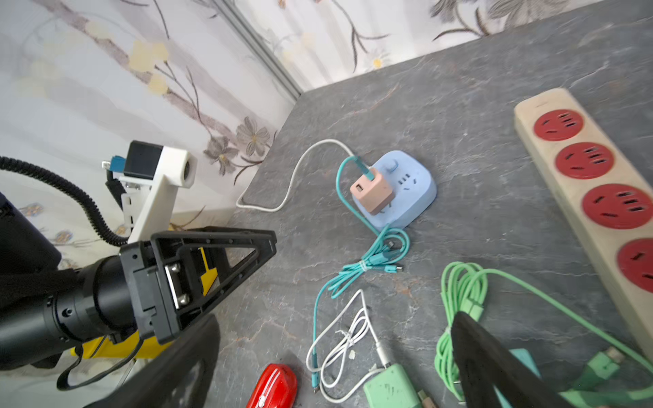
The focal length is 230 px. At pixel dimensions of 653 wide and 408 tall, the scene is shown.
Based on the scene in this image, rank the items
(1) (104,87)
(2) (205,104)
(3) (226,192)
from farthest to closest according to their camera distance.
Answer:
(3) (226,192), (2) (205,104), (1) (104,87)

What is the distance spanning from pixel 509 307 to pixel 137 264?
0.305 m

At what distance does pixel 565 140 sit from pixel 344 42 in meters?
0.488

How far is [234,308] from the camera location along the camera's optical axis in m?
0.434

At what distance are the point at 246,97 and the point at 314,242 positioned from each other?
1.655ft

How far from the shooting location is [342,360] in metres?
0.271

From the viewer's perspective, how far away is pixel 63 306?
16.8 cm

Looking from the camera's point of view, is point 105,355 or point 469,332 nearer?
point 469,332

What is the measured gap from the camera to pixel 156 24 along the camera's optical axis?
0.519 meters

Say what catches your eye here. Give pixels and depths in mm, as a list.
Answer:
- red shaver (274, 388): 272 mm

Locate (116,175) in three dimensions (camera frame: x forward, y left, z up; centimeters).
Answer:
(19.6, 18.4, 1.8)

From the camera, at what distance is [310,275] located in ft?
1.190

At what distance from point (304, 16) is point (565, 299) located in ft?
2.140

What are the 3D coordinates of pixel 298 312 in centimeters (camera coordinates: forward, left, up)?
(34.4, 4.9, -16.0)

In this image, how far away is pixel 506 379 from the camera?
66 mm

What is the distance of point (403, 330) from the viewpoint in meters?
0.251

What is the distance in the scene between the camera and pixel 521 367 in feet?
0.221

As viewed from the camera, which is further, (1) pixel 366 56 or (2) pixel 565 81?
(1) pixel 366 56
